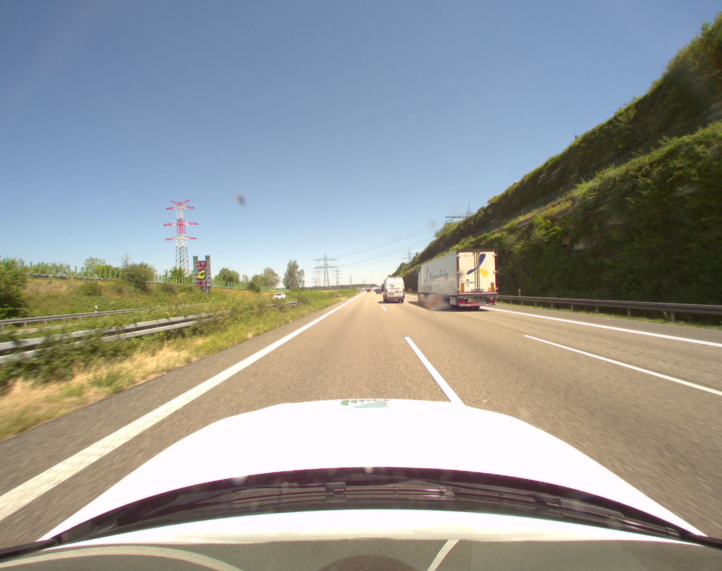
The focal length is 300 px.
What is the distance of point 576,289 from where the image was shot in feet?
65.9

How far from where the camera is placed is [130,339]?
22.2ft

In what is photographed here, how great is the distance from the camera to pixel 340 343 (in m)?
8.31

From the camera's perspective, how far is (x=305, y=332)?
10558 millimetres

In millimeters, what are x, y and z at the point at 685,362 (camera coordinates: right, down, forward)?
(6244, 1471, 5719)

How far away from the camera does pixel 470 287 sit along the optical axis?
59.5 ft

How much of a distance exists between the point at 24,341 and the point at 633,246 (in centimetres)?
2415

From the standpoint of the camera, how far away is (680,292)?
13.4m

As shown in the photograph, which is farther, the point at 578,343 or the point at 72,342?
the point at 578,343

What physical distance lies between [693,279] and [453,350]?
49.2 feet

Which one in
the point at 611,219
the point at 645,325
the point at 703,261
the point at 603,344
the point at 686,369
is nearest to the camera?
the point at 686,369

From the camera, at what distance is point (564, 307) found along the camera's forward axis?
21461 millimetres

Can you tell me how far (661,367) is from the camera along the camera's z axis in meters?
5.42

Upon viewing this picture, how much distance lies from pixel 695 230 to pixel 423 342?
1560cm

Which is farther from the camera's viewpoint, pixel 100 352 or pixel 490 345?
pixel 490 345

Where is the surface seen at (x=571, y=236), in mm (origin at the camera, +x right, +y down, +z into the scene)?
(16473, -3763, 23263)

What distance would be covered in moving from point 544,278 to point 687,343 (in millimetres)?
18776

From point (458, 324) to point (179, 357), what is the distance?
9.93m

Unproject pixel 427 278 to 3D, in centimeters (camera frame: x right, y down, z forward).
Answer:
(652, -67, 2937)

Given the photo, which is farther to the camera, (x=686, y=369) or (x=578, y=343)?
(x=578, y=343)

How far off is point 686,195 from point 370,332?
16969 mm

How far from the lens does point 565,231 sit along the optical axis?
23.8 m

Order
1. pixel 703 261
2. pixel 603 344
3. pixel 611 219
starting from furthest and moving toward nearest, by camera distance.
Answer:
pixel 611 219 > pixel 703 261 > pixel 603 344
